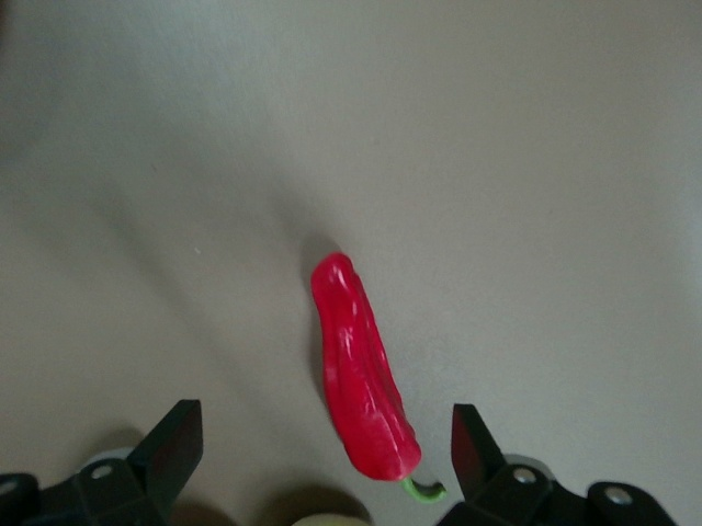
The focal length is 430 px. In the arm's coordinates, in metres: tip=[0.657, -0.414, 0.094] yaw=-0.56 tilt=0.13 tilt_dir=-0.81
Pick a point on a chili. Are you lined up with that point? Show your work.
Chili: at (361, 373)
Where the gripper would land: (319, 367)
Error right in the picture ≈ 0.022 m
Error up in the picture ≈ -0.001 m
Picture right, in the arm's axes = (cos(yaw), sin(yaw)) = (cos(-0.56), sin(-0.56)) = (0.847, -0.531)
Picture up, in the arm's axes = (-sin(yaw), cos(yaw)) = (0.531, 0.847)
Move = error right × picture right + error up × picture up = 0.022 × (0.847, -0.531) + (-0.001) × (0.531, 0.847) = (0.018, -0.013) m
New position = tip + move = (0.657, -0.414) + (0.018, -0.013) = (0.675, -0.427) m
Length of the move = √(0.018² + (-0.013)²) = 0.022 m
Lined up (within 0.02 m)? 0.022 ≥ 0.02, so no
